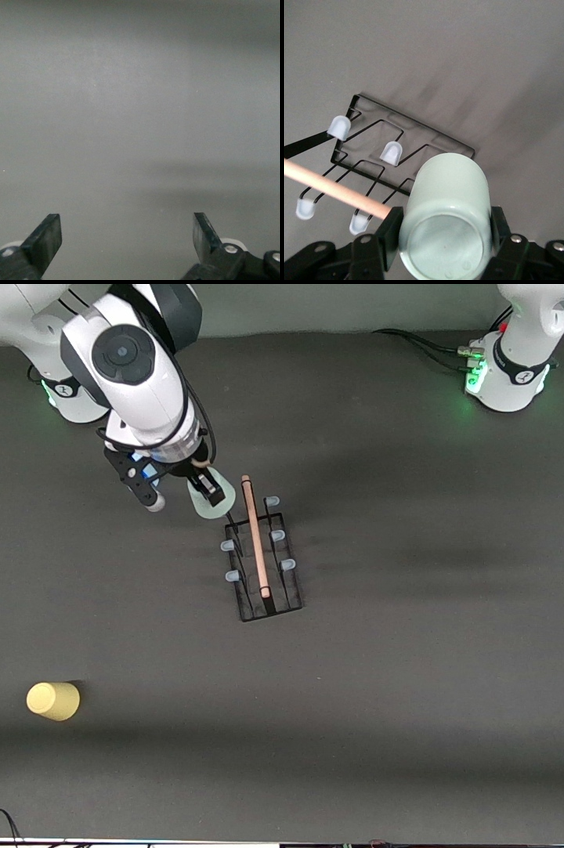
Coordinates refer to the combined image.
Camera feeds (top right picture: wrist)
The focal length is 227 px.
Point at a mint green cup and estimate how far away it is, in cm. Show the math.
Position in the image: (446, 218)
Edges: (403, 216), (490, 216)
Size in pixels = 490 - 403 = 87 px
Actual size ~ 5.4 cm
Distance = focal length * actual size / size in pixels = 227 * 5.4 / 87 = 14.1 cm
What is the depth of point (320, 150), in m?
0.397
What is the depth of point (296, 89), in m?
0.373
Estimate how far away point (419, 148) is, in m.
0.370
